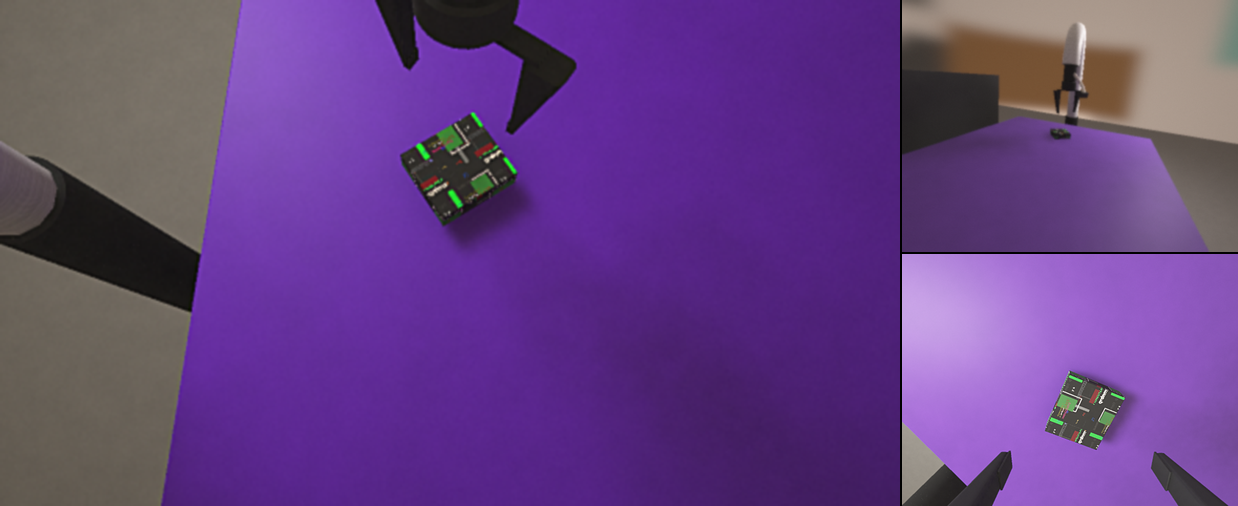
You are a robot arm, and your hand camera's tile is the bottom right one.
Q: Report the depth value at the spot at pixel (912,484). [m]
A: 1.333m.
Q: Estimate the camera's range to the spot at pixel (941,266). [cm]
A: 17.2cm.
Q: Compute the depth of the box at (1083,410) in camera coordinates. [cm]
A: 18.9cm.
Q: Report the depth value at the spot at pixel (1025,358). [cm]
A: 19.9cm.
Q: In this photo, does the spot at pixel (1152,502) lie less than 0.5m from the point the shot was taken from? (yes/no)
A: Yes.
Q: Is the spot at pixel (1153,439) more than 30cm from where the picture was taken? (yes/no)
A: No.
